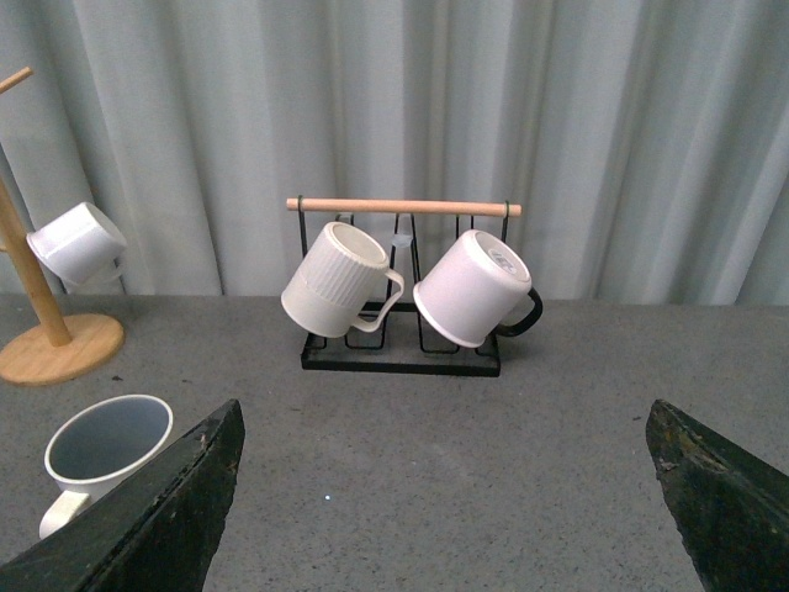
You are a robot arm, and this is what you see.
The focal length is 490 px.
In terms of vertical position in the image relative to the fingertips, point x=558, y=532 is further down.
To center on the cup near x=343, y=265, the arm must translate left.
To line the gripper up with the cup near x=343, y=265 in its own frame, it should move 2.3 inches left and 5.4 inches down.
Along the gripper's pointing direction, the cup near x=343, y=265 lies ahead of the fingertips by 13.8 inches.
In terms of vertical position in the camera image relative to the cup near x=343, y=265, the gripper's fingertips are further down.
